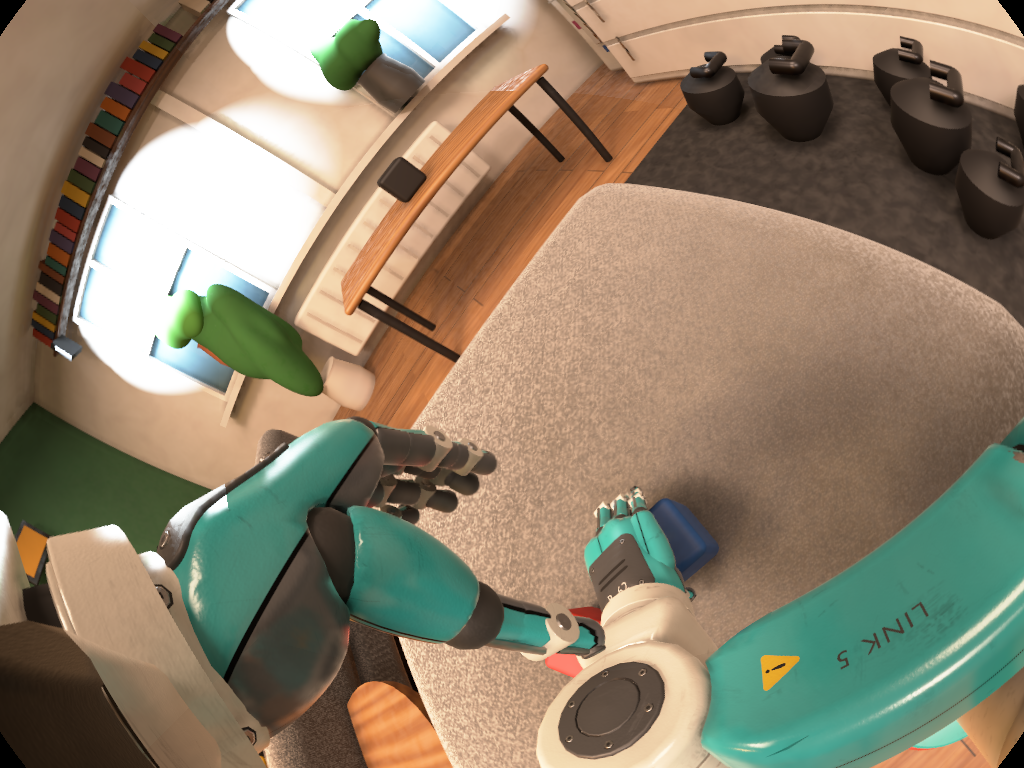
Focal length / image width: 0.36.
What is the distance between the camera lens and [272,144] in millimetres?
1636

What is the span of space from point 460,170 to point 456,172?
0.099 ft

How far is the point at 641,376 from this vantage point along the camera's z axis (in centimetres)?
33.4

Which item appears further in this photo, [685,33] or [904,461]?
[685,33]

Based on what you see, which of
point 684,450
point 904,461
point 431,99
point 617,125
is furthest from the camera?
point 431,99

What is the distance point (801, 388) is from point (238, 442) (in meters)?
3.292

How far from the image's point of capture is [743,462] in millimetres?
237

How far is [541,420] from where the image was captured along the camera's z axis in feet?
1.313

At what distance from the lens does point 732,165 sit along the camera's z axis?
3.292 ft

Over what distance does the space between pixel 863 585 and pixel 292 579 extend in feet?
0.393

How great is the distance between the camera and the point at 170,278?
162.8 cm

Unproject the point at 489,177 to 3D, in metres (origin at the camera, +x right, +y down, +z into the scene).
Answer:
(-0.161, -1.482, 2.397)

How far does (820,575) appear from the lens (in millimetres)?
163

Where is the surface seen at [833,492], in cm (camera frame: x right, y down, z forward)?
(21.8, 7.4, 17.9)

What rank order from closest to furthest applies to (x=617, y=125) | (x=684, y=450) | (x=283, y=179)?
1. (x=684, y=450)
2. (x=617, y=125)
3. (x=283, y=179)

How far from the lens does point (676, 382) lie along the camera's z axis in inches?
12.01

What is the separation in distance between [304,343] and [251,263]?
69.5cm

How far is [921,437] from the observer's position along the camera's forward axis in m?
0.140

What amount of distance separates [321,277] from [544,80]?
1693mm

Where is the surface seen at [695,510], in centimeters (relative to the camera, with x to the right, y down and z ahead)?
(14.0, 9.6, 24.9)

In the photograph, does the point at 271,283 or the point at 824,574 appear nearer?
the point at 824,574

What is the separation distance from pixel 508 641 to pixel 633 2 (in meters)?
2.225
